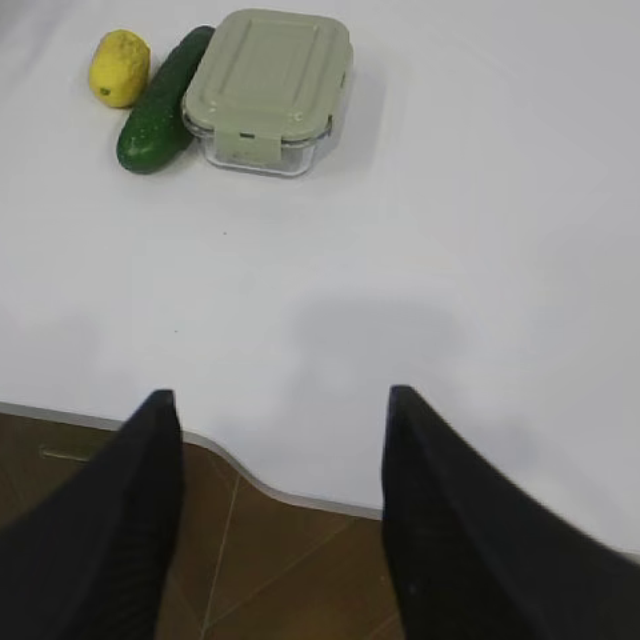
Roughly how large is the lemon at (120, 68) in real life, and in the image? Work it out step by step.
True size ≈ 6.0 cm
Endpoints: (103, 103), (137, 35)
Apparent size = √((137 − 103)² + (103 − 35)²) = 76 px
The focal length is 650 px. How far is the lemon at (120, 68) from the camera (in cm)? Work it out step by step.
Distance = focal length × true size / apparent size = 650 × 6.0 / 76 = 51.3 cm
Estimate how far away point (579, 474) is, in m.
0.35
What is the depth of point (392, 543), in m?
0.11
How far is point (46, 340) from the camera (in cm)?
40.3
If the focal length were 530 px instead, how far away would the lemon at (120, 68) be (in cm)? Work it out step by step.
Distance = focal length × true size / apparent size = 530 × 6.0 / 76 = 41.8 cm
